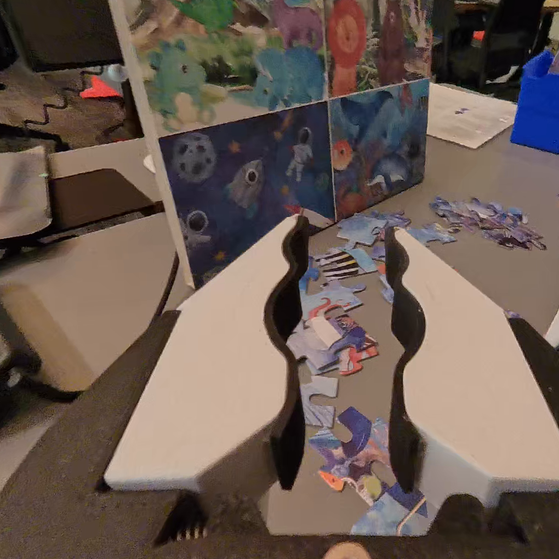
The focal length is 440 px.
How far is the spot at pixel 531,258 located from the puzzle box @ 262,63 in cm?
Roughly 28cm in a straight line.
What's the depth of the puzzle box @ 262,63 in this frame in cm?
Roughly 31cm.
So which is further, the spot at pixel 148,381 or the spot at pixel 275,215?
It's the spot at pixel 275,215.
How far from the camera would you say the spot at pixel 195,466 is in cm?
It's 7cm away.
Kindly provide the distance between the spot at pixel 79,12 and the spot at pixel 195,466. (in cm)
I get 28cm.
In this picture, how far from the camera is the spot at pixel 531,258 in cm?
Looks like 37cm.
